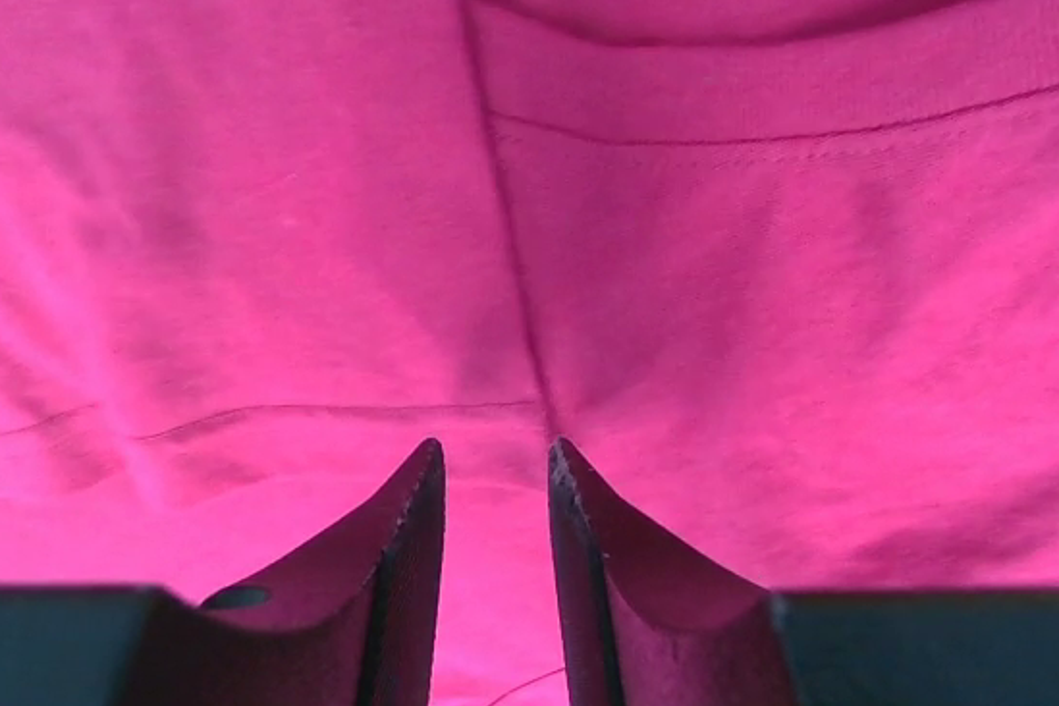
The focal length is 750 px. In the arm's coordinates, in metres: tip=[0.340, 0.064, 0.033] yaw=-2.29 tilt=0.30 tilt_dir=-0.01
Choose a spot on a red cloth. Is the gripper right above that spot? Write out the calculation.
Red cloth: pixel (735, 193)
Going straight down, the gripper lands at: (510, 415)
Offset right in the image ≈ 0.037 m
Offset up in the image ≈ 0.054 m
Image right, in the arm's axes = (cos(yaw), sin(yaw)) = (cos(-2.29), sin(-2.29)) = (-0.659, -0.752)
Image up, in the arm's axes = (-sin(yaw), cos(yaw)) = (0.752, -0.659)
Move = offset right × image right + offset up × image up = 0.037 × (-0.659, -0.752) + 0.054 × (0.752, -0.659) = (0.016, -0.063) m
New position = tip + move = (0.340, 0.064) + (0.016, -0.063) = (0.356, 0.001) m
Distance to move = √(0.016² + (-0.063)²) = 0.065 m
Lined up (within 0.02 m)? 0.065 ≥ 0.02, so no
